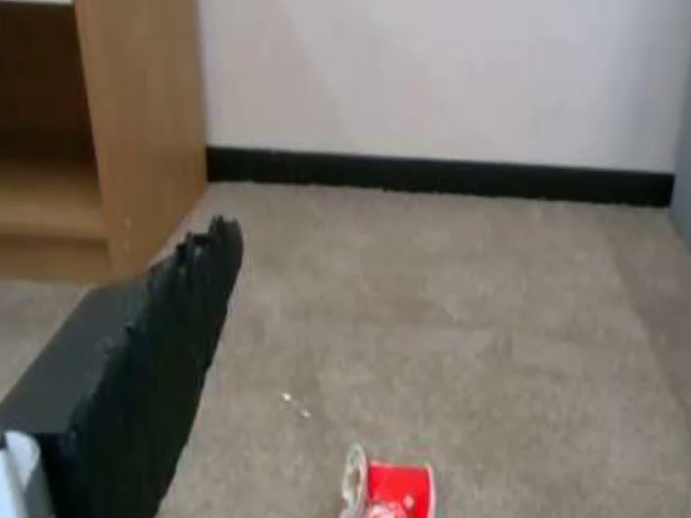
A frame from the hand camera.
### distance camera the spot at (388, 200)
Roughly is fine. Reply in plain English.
Relative to the camera, the spot at (388, 200) sits at a depth of 1037 mm.

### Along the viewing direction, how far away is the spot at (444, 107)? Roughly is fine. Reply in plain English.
The spot at (444, 107) sits 1020 mm from the camera.

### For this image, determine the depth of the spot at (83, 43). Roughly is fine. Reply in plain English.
Relative to the camera, the spot at (83, 43) sits at a depth of 738 mm.

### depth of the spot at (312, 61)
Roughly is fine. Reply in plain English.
By my estimate, the spot at (312, 61) is 1031 mm from the camera.

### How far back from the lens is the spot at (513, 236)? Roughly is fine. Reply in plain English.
From where the picture was taken, the spot at (513, 236) is about 933 mm away.

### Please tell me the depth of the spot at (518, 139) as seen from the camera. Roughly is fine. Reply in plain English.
The distance between the lens and the spot at (518, 139) is 1016 mm.

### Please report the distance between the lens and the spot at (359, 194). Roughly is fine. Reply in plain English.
From where the picture was taken, the spot at (359, 194) is about 1057 mm away.

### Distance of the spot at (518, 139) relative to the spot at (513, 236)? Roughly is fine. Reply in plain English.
The segment joining the spot at (513, 236) and the spot at (518, 139) has a length of 157 mm.

